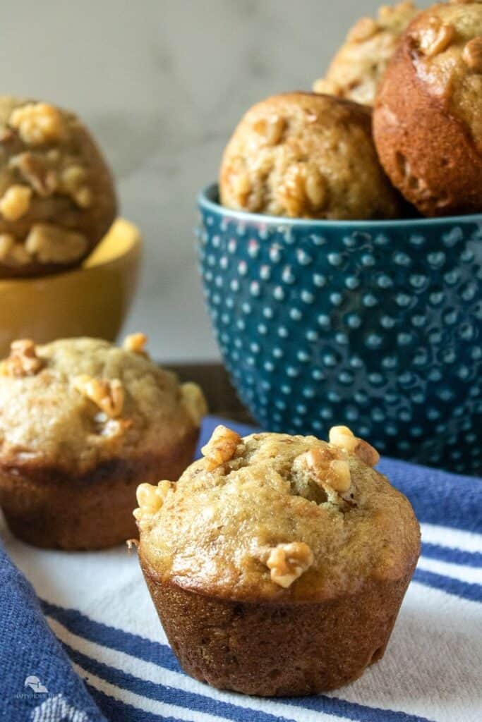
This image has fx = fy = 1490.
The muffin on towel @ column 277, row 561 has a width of 0.067m.
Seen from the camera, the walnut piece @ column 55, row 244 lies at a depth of 0.493m.
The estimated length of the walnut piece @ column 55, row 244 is 0.020m.
